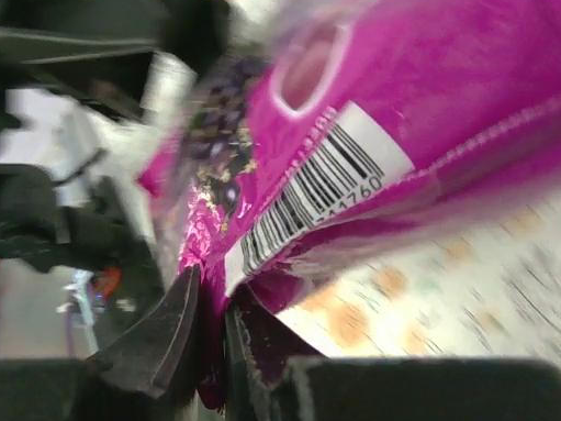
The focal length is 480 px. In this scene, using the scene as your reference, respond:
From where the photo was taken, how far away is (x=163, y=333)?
0.088 meters

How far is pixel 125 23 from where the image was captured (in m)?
0.170

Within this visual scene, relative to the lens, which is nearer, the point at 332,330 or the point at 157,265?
the point at 332,330

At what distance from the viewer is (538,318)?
247 millimetres

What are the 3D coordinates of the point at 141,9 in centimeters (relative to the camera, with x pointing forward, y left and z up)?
(16.8, 5.1, 7.3)

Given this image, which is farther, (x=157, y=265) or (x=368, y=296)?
(x=157, y=265)

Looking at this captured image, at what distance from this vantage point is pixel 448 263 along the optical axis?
281 millimetres

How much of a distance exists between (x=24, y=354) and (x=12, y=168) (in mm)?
300

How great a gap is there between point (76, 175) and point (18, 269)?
0.643 ft

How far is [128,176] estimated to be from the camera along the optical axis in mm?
532

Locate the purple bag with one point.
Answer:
(403, 114)

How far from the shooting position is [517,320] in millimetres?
252

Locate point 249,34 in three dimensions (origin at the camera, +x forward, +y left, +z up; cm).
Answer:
(45.7, 3.1, 16.8)

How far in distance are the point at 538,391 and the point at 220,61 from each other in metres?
0.263

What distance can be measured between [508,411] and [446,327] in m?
0.255

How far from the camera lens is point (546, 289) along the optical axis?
0.816 feet

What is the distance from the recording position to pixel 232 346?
8.9cm

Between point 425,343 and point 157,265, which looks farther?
point 157,265
